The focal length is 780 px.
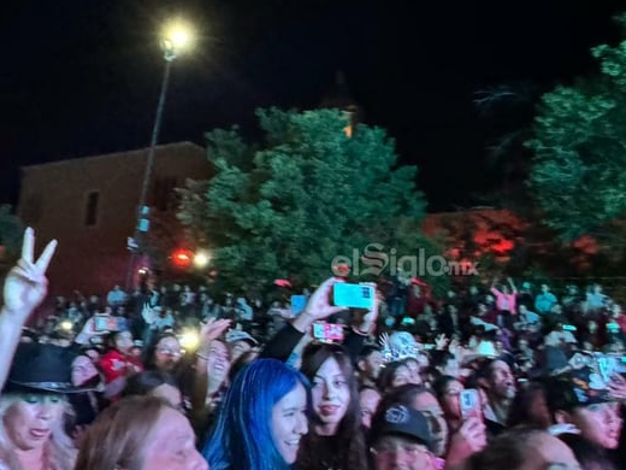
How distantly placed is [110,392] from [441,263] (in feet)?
71.7

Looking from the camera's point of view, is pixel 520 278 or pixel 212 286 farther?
pixel 212 286

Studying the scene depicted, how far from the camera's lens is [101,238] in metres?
46.7

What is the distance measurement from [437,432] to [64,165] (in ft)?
160

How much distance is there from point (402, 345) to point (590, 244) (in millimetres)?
15701

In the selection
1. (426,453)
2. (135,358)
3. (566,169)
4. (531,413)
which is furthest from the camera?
(566,169)

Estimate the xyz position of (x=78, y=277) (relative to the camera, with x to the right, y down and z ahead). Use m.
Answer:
(-13.87, 2.50, 46.98)

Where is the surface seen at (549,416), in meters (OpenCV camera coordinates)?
(1.47, 1.12, 4.93)

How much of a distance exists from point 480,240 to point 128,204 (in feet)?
86.1

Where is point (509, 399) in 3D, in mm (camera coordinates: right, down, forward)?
(1623, 1349, 6537)

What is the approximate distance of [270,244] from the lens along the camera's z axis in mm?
27718

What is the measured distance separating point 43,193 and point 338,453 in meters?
49.6

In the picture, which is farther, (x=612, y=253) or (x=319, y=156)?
(x=319, y=156)

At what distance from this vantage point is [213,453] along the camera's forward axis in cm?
344

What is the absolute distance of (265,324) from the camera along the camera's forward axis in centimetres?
1644

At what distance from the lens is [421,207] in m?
29.9

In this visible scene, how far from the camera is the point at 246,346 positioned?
6.07 m

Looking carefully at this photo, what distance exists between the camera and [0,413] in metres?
3.54

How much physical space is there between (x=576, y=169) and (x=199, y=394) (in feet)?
45.7

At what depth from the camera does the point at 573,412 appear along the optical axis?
15.7 ft

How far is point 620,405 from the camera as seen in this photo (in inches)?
237

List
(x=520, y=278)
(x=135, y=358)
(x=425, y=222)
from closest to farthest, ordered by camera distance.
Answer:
(x=135, y=358) < (x=520, y=278) < (x=425, y=222)
